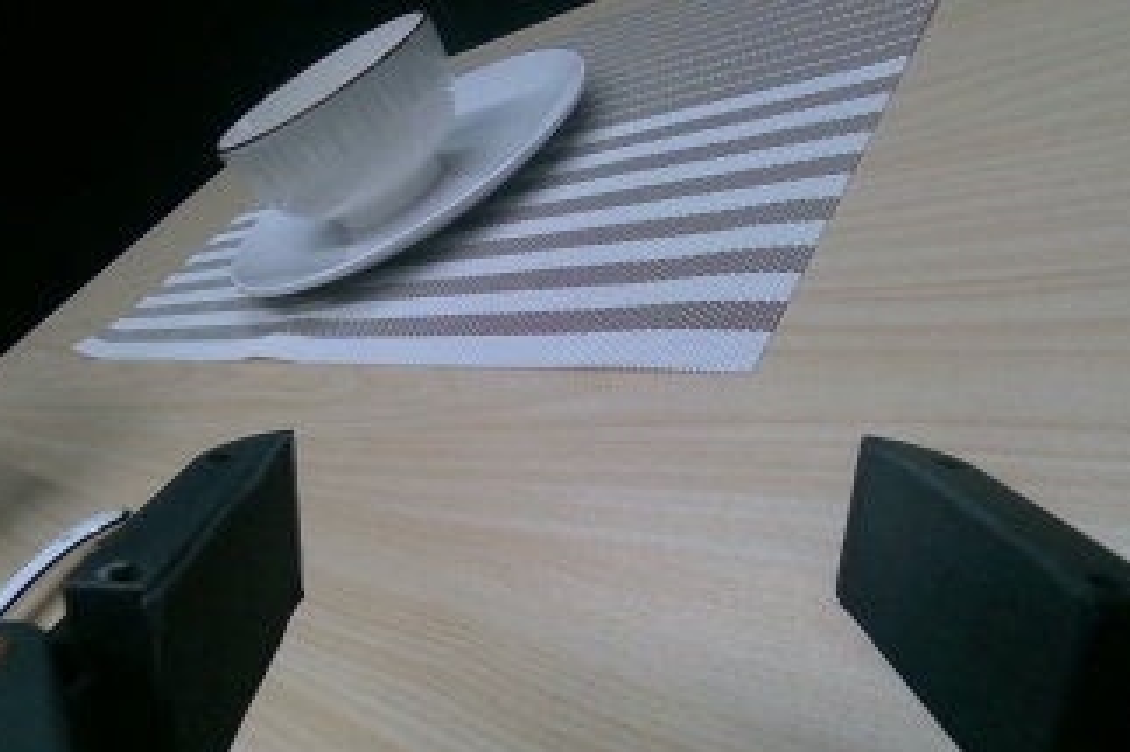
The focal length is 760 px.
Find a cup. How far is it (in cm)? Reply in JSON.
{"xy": [330, 148], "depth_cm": 31.4}
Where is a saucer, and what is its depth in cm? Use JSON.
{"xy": [299, 253], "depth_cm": 38.7}
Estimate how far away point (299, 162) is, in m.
0.317
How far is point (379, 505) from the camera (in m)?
0.211
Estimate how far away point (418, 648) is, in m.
0.166
